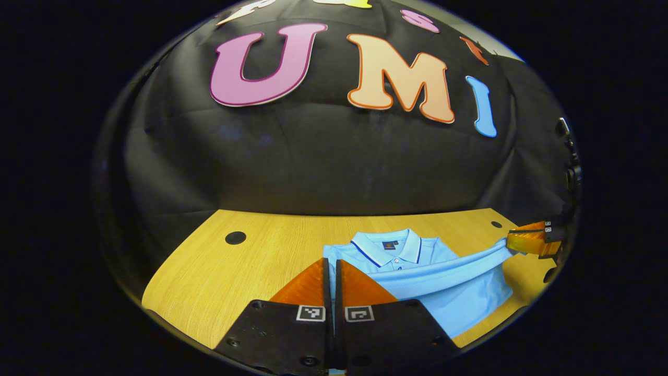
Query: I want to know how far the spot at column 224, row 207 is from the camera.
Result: 42.0 cm
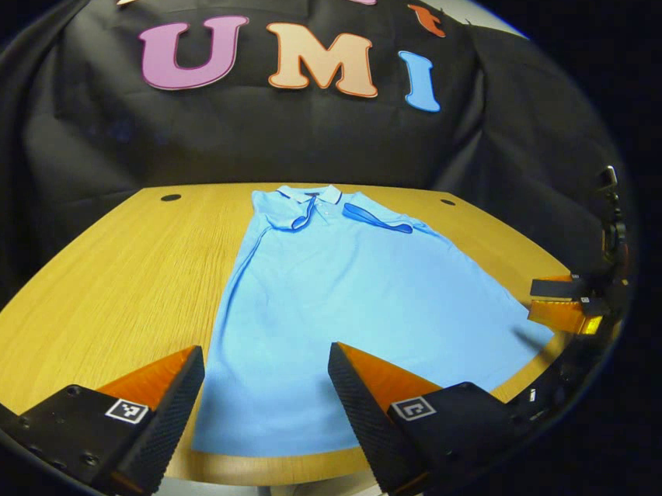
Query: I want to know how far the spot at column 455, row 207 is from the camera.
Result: 70.4 cm
